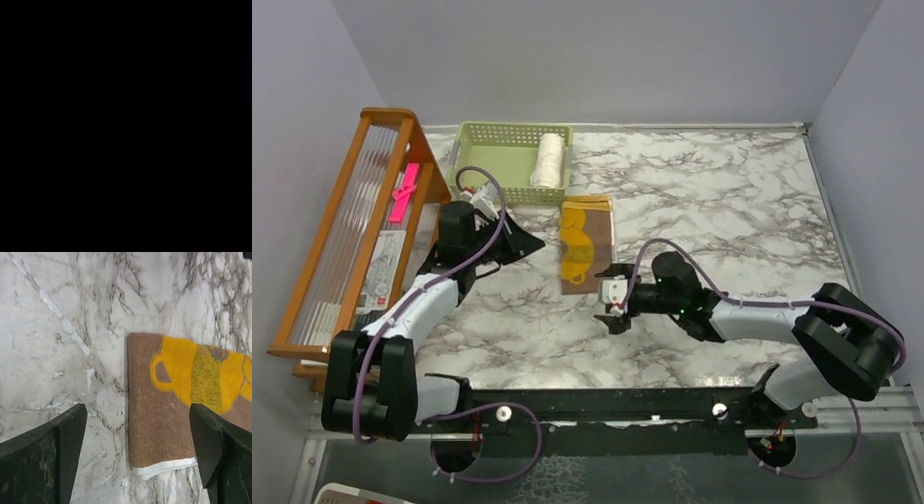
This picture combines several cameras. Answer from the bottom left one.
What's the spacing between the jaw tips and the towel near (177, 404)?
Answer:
8.6 cm
